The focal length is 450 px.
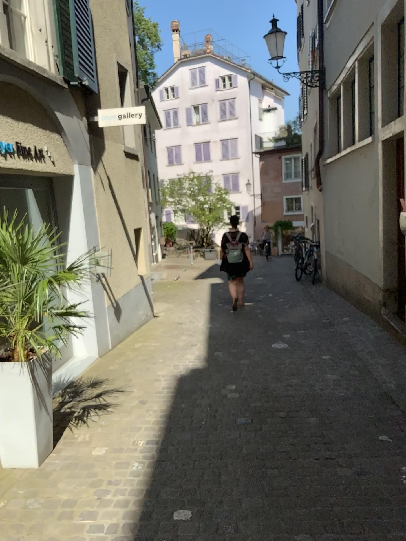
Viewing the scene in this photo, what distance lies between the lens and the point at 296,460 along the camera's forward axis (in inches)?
109

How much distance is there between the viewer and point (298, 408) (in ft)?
11.6

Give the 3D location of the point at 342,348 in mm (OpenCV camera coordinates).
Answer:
(1510, 869, 4941)

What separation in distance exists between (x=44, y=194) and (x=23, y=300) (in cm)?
208

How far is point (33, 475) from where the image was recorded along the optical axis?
2758 millimetres

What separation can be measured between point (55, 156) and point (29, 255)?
1.93m

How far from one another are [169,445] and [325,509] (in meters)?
1.12

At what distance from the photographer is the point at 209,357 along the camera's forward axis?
4.99 meters

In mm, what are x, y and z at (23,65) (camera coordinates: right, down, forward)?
(-1510, -1702, 3795)

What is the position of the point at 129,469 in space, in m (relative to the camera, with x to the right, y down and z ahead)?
(-0.46, 1.22, 2.76)

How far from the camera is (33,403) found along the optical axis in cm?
281

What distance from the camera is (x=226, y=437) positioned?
3113mm

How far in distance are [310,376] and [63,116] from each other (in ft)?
11.6

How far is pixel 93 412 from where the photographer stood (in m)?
3.65

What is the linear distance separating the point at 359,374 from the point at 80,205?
10.9 ft

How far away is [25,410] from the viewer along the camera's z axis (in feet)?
9.18

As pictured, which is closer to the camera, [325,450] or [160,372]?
[325,450]

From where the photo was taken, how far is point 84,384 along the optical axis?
14.1 feet

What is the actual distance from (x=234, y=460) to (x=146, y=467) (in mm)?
547
